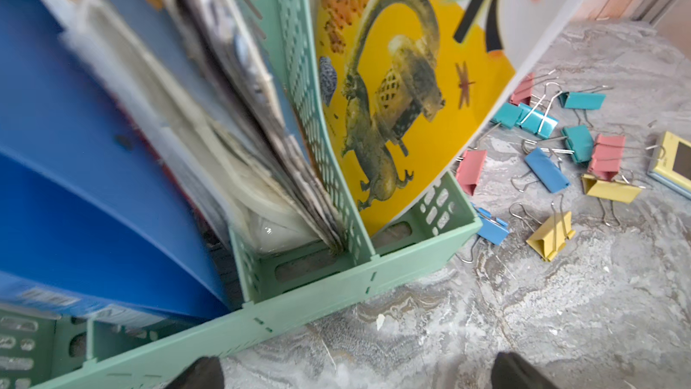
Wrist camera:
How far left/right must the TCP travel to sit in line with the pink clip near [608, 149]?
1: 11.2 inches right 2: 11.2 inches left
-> 1
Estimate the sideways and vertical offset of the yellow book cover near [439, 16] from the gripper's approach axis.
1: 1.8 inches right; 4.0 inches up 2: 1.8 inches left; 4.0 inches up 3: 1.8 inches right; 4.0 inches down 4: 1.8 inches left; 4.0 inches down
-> 1
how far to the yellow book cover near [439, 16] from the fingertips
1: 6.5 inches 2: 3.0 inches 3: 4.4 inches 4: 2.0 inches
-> 1
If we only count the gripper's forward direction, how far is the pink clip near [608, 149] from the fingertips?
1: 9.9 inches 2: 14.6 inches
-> 1
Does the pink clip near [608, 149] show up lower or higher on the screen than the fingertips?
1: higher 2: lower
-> 1
